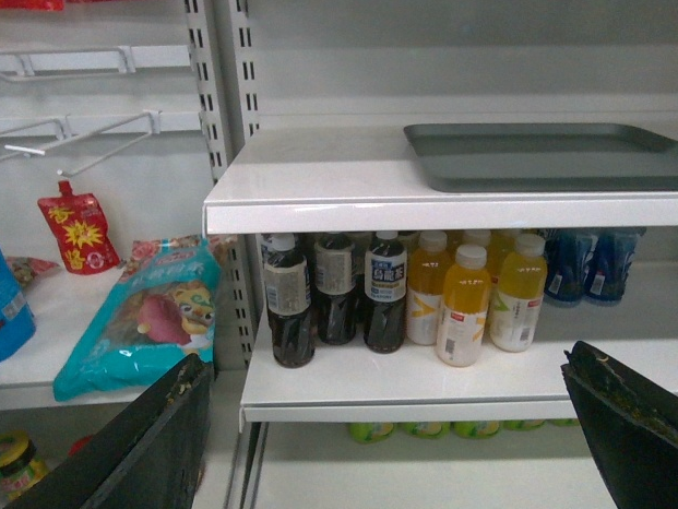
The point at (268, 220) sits 47 cm from the camera.
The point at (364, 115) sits 78 cm from the camera.
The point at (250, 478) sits 81 cm from the camera.
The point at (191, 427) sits 9 cm from the camera.
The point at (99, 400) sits 57 cm from the camera.
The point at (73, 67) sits 71 cm from the camera.
